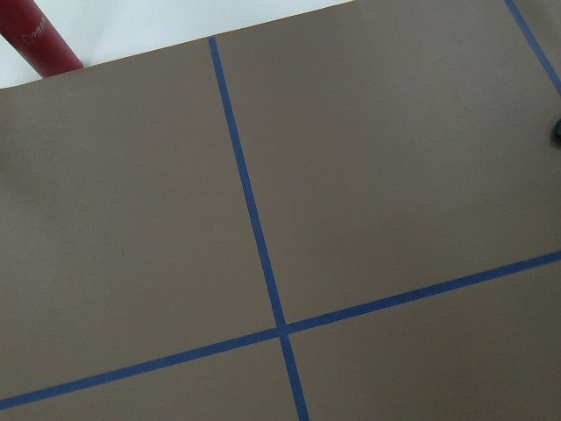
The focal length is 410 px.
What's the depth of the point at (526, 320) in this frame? About 41cm
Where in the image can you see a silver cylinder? I can't tell, because I don't see any silver cylinder.
